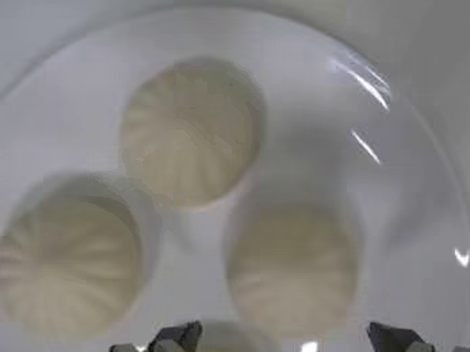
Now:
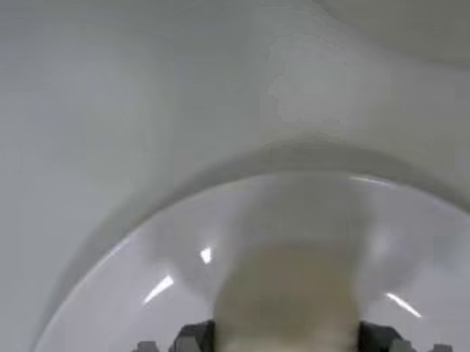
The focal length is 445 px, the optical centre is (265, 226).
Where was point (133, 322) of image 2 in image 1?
[60, 144]
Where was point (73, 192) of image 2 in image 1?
[5, 28]
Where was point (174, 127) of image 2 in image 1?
out of view
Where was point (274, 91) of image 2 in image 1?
out of view
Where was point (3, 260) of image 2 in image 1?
out of view
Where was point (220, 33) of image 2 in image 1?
out of view
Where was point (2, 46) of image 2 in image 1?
out of view
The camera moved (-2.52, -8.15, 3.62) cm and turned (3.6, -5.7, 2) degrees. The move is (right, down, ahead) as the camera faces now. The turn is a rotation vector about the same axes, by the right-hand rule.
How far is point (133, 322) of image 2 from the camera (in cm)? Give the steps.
Match in image 1: (60, 144)
Lens distortion: small
With the camera's turn undone = (60, 144) rotated by (-3.6, 5.7, -2) degrees = (111, 181)
Shift in y = 181 - 322 = -141 px
Pixels from centre = 181 - 226 = -45 px
Depth = (focal length · move down - pixels from centre · move ahead) / shift = (445 · (-8.15) - (-45) · 3.62) / (-141) = (-3626.75 - (-162.9)) / (-141) = -3463.85 / (-141) = 24.6 cm
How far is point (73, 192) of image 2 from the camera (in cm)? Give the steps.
Match in image 1: (5, 28)
Lens distortion: small
With the camera's turn undone = (5, 28) rotated by (-3.6, 5.7, -2) degrees = (61, 77)
Shift in y = 77 - 192 = -115 px
Pixels from centre = 77 - 226 = -149 px
Depth = (focal length · move down - pixels from centre · move ahead) / shift = (445 · (-8.15) - (-149) · 3.62) / (-115) = (-3626.75 - (-539.38)) / (-115) = -3087.37 / (-115) = 26.8 cm
